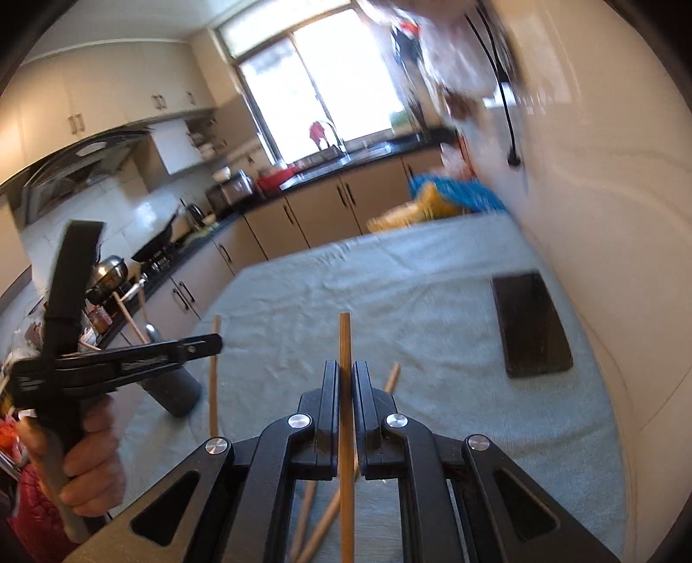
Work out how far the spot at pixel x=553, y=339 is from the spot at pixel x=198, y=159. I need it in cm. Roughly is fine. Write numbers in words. two hundred nineteen centimetres
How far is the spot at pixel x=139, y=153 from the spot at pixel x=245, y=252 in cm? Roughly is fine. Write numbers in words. one hundred fourteen centimetres
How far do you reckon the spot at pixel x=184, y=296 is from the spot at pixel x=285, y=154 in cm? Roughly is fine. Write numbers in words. one hundred fifty centimetres
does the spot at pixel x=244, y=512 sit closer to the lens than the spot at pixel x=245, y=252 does yes
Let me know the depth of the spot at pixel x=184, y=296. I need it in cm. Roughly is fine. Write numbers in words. one hundred eighteen centimetres
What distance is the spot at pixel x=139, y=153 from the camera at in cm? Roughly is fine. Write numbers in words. one hundred twenty-four centimetres
